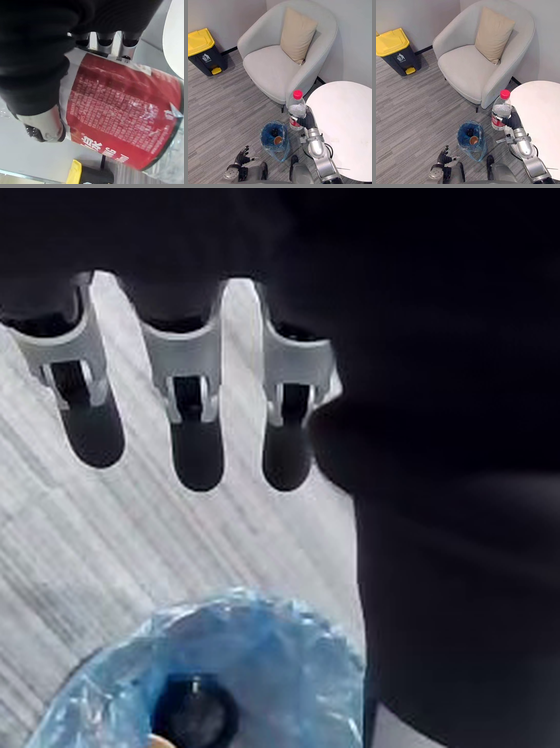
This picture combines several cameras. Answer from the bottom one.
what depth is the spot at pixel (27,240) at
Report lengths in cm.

Approx. 8.9 centimeters.

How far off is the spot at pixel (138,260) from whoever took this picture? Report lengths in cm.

Approx. 9.0 centimeters.

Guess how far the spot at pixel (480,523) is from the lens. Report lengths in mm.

Approx. 63 millimeters.

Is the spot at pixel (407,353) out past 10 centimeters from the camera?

Nope.

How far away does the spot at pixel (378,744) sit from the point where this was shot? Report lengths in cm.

Approx. 7.9 centimeters.

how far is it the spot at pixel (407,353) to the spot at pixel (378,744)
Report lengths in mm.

Approx. 51 millimeters.

